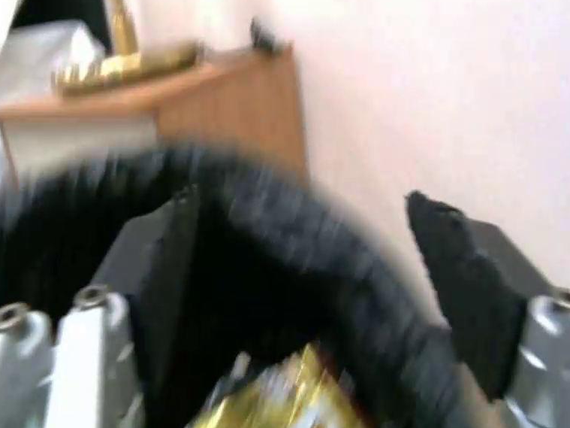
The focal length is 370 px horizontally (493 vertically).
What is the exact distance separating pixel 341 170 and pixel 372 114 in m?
0.098

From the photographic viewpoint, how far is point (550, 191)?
0.526 metres

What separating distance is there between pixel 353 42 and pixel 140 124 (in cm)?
36.2

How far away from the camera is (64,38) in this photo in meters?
0.771

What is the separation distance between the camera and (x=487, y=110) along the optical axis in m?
0.533

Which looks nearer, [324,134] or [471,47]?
[471,47]

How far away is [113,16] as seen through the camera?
558 mm

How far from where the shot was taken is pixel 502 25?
1.618 ft

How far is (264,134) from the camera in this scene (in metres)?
0.573

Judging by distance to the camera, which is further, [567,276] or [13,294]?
[567,276]

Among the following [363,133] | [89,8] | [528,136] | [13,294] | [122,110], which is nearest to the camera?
[13,294]

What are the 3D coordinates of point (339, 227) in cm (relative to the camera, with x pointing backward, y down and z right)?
(-18.6, 0.5, 2.7)

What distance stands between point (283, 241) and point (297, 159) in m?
0.498

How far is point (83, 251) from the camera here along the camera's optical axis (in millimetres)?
192

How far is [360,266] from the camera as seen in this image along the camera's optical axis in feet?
0.592

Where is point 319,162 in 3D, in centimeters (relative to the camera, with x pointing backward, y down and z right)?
(-69.8, -7.3, 6.5)

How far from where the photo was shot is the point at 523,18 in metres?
0.481

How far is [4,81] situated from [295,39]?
545 mm

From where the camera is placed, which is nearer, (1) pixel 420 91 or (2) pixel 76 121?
(2) pixel 76 121

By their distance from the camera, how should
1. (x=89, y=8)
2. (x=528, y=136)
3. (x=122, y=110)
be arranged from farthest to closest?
1. (x=89, y=8)
2. (x=528, y=136)
3. (x=122, y=110)

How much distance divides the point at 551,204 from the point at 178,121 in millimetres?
519

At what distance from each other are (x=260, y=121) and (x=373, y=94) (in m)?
0.193

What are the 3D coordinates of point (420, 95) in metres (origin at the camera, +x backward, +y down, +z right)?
(-0.571, -0.138, 0.209)
